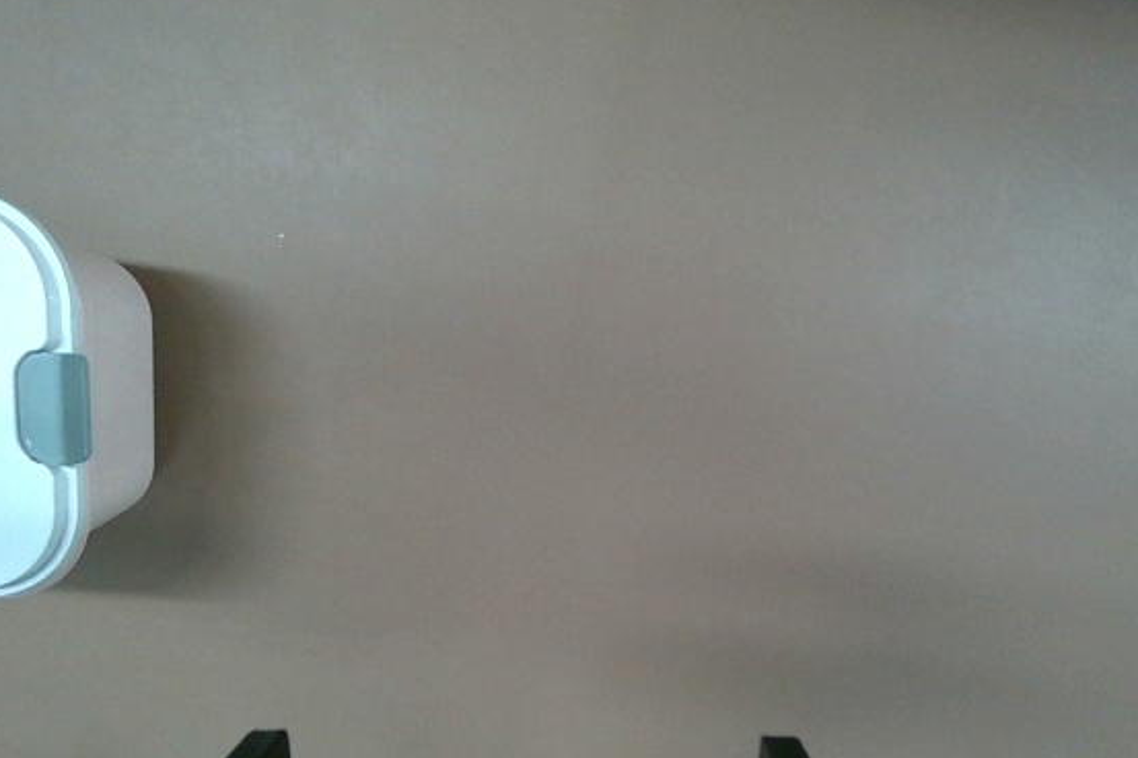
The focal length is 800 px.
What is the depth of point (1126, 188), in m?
0.57
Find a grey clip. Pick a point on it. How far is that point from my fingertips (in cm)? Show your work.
Where the fingertips would meet: at (532, 756), depth ≈ 16.4 cm
Grey clip: at (58, 406), depth ≈ 44.9 cm
Forward = object depth − fingertip depth = 44.9 − 16.4 = 28.5 cm
Right of the fingertips ≈ -28.9 cm
Down from the fingertips ≈ -9.4 cm
Distance = √(forward² + right² + down²) = √(28.5² + (-28.9)² + (-9.4)²) = 41.7 cm
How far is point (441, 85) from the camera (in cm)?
55.9
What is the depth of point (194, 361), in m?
0.60
